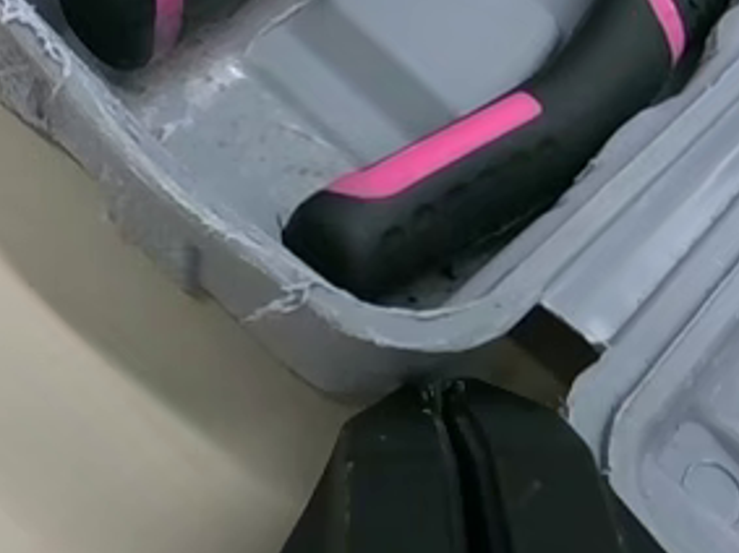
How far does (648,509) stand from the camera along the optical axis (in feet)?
0.288

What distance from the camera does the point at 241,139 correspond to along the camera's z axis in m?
0.120

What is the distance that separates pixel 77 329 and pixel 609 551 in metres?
0.064

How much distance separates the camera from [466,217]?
109mm

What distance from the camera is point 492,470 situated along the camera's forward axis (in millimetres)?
79

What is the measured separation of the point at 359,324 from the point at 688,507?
0.116 ft

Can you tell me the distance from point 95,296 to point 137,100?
0.024 m

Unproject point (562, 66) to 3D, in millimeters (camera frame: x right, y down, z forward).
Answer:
(23, -25, 123)

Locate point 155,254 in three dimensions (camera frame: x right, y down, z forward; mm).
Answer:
(-23, -2, 109)

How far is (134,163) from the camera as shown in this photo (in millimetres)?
95

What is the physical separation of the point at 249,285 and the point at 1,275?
3.2 centimetres

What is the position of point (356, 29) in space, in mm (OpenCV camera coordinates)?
(-2, -31, 132)

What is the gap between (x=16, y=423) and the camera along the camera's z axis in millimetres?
102

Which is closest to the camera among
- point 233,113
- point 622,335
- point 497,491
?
point 497,491

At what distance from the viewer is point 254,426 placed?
107 mm

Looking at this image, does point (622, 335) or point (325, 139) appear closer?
point (622, 335)

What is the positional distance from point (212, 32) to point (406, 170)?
35 mm

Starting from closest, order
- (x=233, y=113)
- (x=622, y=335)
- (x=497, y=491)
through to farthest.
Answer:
(x=497, y=491) < (x=622, y=335) < (x=233, y=113)

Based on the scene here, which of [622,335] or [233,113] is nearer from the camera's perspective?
[622,335]

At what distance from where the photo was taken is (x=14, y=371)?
0.104 meters

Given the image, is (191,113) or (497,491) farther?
(191,113)

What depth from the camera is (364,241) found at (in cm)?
10.2

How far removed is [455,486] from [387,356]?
18 millimetres
